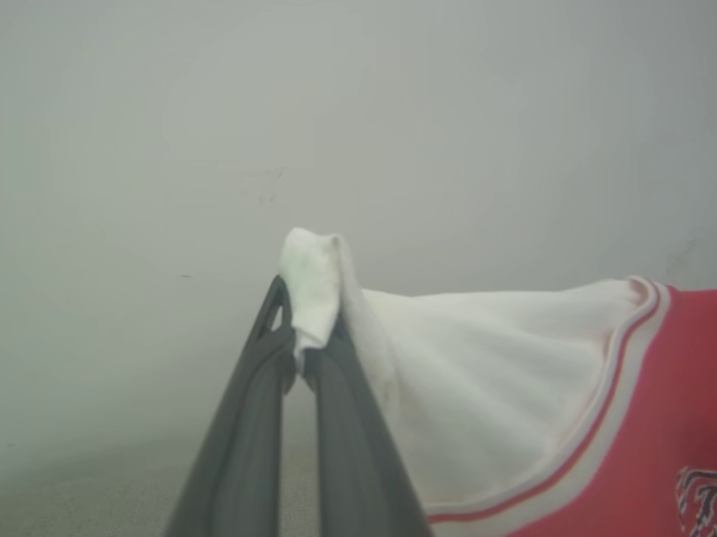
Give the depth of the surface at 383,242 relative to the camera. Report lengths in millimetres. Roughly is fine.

roughly 499 mm

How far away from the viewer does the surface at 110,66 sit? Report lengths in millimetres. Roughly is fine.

roughly 349 mm

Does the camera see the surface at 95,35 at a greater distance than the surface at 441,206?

no

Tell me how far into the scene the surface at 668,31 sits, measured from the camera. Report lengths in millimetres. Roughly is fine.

roughly 476 mm

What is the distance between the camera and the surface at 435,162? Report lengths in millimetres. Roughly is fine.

roughly 474 mm

